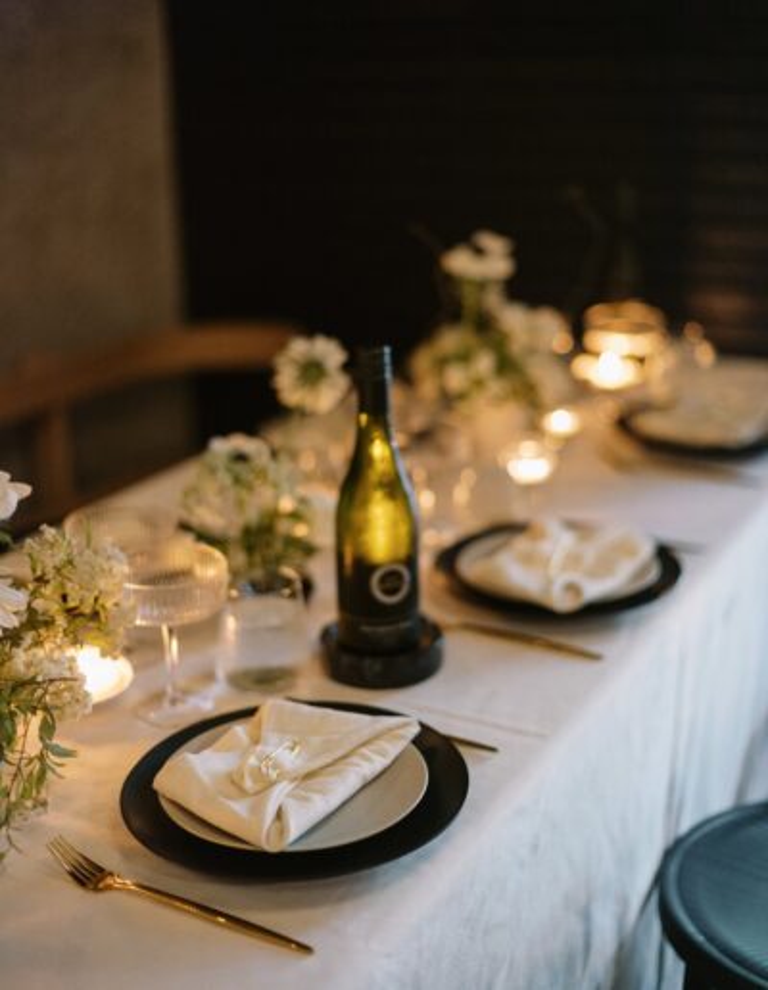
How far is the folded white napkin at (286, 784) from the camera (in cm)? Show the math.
Opposite edges: (154, 788), (419, 723)
Physical span: about 26.3 cm
Span in pixels = sqrt((419 - 154)^2 + (788 - 723)^2) = 273 px
Focal length: about 1320 px
Depth = focal length * physical span / span in pixels = 1320 * 26.3 / 273 = 127.2 cm
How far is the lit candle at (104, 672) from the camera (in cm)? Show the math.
Opposite edges: (85, 646), (104, 702)
Physical span: about 6.9 cm
Span in pixels = sqrt((104 - 85)^2 + (702 - 646)^2) = 59 px
Depth = focal length * physical span / span in pixels = 1320 * 6.9 / 59 = 154.4 cm
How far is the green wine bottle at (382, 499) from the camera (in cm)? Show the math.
Opposite edges: (371, 348), (380, 653)
Physical span: about 36.5 cm
Span in pixels = sqrt((380 - 371)^2 + (653 - 348)^2) = 305 px
Depth = focal length * physical span / span in pixels = 1320 * 36.5 / 305 = 158.0 cm
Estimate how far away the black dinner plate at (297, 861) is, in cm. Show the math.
Opposite edges: (122, 782), (459, 813)
Physical span: about 30.9 cm
Span in pixels = sqrt((459 - 122)^2 + (813 - 782)^2) = 338 px
Depth = focal length * physical span / span in pixels = 1320 * 30.9 / 338 = 120.7 cm
